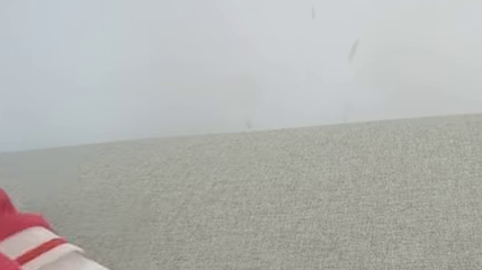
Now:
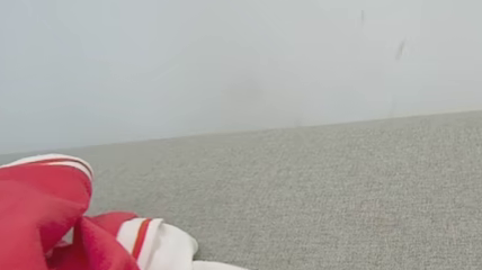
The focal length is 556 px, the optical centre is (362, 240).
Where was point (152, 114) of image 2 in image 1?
[93, 114]
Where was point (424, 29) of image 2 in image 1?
[377, 29]
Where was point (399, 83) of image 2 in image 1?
[353, 85]
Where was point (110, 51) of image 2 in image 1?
[46, 47]
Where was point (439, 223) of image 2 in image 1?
[379, 246]
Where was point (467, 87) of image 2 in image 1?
[424, 89]
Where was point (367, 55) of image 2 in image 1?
[319, 55]
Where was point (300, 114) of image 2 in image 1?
[250, 115]
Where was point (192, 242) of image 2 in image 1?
out of view
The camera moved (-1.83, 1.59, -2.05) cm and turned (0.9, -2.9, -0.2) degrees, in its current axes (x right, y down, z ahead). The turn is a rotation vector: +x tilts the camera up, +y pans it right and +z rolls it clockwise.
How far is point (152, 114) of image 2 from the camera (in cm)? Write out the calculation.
In image 1: (93, 114)
Lens distortion: small
Corrected for the turn = (93, 114) rotated by (-0.9, 2.9, 0.2) degrees = (128, 125)
Disparity in x = 128 − 152 = -24 px
Pixels from centre = 128 − 362 = -234 px
Depth = (focal length × move right − pixels from centre × move ahead) / disparity = (556 × (-1.83) − (-234) × (-2.05)) / (-24) = (-1017.48 − 479.7) / (-24) = -1497.18 / (-24) = 62.4 cm
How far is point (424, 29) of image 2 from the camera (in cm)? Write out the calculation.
In image 1: (377, 29)
Lens distortion: small
Corrected for the turn = (377, 29) rotated by (-0.9, 2.9, 0.2) degrees = (406, 38)
Disparity in x = 406 − 424 = -18 px
Pixels from centre = 406 − 362 = 44 px
Depth = (focal length × move right − pixels from centre × move ahead) / disparity = (556 × (-1.83) − 44 × (-2.05)) / (-18) = (-1017.48 − (-90.2)) / (-18) = -927.28 / (-18) = 51.5 cm
